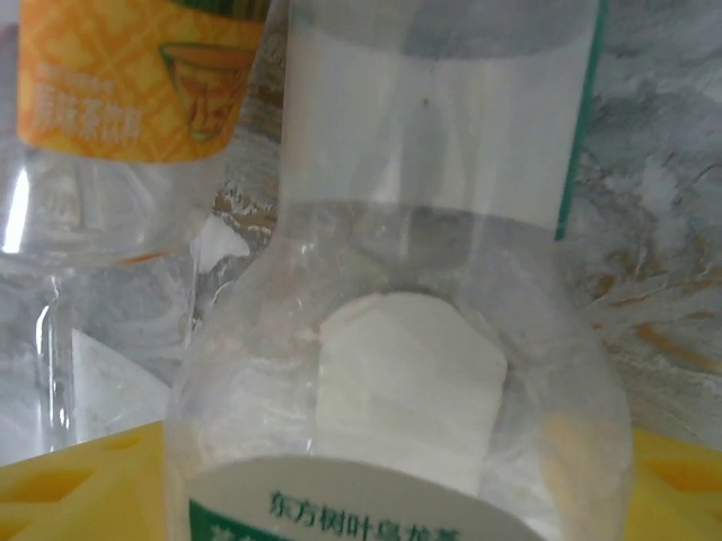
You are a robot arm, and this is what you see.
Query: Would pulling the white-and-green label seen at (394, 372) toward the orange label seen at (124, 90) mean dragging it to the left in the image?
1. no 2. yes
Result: 2.
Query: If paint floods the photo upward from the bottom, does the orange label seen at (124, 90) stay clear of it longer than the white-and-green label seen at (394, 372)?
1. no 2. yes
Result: 2.
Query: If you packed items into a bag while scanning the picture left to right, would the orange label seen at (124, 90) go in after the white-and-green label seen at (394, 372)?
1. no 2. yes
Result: 1.
